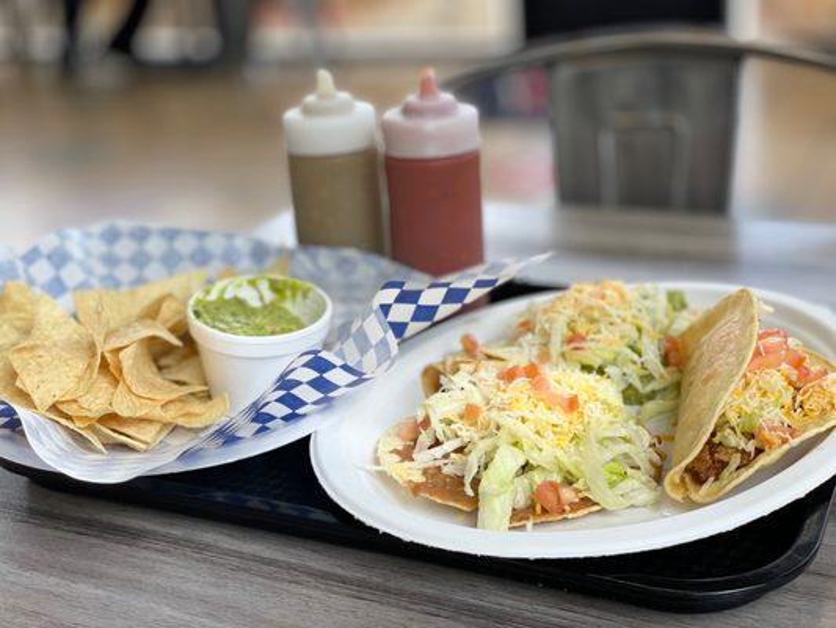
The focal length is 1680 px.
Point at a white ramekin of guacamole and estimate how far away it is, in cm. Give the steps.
Position in the image: (254, 330)
Endpoints: (203, 363), (320, 289)
Size in pixels = √((320 − 203)² + (363 − 289)²) = 138 px
Real size ≈ 8.3 cm
Depth = focal length × real size / size in pixels = 1680 × 8.3 / 138 = 101.0 cm
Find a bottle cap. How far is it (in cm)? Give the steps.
Position in the image: (430, 124)
Endpoints: (383, 127), (477, 120)
Size in pixels = √((477 − 383)² + (127 − 120)²) = 94 px
Real size ≈ 6.1 cm
Depth = focal length × real size / size in pixels = 1680 × 6.1 / 94 = 109.0 cm
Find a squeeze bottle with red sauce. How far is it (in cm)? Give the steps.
Position in the image: (433, 181)
Endpoints: (427, 69), (439, 273)
Size in pixels = √((439 − 427)² + (273 − 69)²) = 204 px
Real size ≈ 13.5 cm
Depth = focal length × real size / size in pixels = 1680 × 13.5 / 204 = 111.2 cm
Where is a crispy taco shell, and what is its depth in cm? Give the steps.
Position in the image: (712, 393)
Endpoints: (703, 503), (739, 291)
Size in pixels = √((739 − 703)² + (503 − 291)²) = 215 px
Real size ≈ 12.0 cm
Depth = focal length × real size / size in pixels = 1680 × 12.0 / 215 = 93.8 cm
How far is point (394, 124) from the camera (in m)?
1.102
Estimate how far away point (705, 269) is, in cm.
123.4
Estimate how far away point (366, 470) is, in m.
0.940
